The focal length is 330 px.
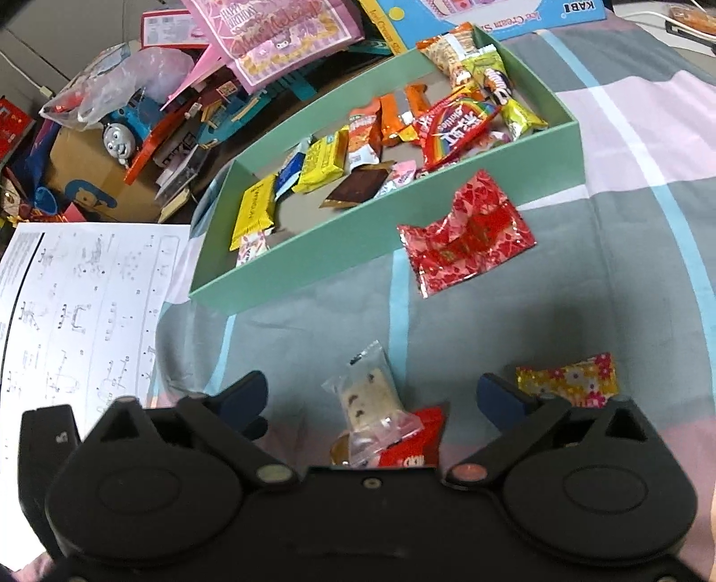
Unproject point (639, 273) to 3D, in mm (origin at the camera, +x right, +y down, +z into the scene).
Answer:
(161, -13, 151)

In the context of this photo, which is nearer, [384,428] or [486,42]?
[384,428]

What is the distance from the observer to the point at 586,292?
0.168m

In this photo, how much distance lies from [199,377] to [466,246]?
314 mm

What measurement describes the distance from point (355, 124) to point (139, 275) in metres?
0.501

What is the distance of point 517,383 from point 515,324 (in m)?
0.036

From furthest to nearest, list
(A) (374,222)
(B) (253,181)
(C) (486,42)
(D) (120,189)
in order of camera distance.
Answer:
(D) (120,189) → (B) (253,181) → (C) (486,42) → (A) (374,222)

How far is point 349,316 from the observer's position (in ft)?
0.846

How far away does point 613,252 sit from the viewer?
165 mm

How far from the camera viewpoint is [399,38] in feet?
1.152

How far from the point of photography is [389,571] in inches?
1.35

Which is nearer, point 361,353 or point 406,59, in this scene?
point 361,353

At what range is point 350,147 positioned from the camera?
0.332 metres

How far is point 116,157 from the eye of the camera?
53.4 cm

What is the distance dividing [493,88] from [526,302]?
0.600ft

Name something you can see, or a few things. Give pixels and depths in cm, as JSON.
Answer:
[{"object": "floral candy", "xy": [568, 380], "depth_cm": 14.9}, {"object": "box", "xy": [358, 237], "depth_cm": 24.5}, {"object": "nougat bar", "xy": [369, 398], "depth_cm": 19.6}]

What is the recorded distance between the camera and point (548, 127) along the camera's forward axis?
0.709ft

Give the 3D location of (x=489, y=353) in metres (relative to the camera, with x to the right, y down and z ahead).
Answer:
(0.071, 0.034, 0.188)
